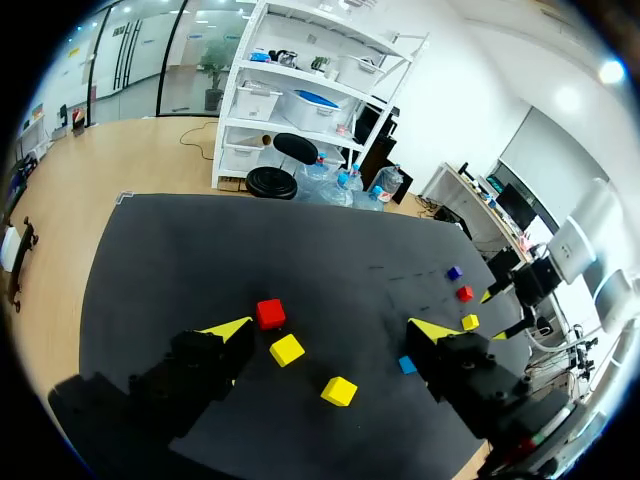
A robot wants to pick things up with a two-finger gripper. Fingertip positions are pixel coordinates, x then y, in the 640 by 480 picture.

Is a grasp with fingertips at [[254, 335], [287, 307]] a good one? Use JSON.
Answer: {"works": true}

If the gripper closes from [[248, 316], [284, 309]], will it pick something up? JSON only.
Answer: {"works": true}

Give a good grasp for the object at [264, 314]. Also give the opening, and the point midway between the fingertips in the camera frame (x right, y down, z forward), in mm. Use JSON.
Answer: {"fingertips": [[249, 321], [286, 313]], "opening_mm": 54, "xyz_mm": [-82, 99, 263]}

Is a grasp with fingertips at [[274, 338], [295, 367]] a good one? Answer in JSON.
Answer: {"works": true}

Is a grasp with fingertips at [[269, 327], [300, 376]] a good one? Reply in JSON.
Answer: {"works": false, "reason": "blocked"}

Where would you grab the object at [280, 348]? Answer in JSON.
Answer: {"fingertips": [[267, 363], [300, 342]]}

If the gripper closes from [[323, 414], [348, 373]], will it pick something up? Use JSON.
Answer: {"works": true}

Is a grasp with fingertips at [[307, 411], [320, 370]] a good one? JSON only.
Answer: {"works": false, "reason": "slips"}

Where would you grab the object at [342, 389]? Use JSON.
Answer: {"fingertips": [[312, 378], [356, 405]]}

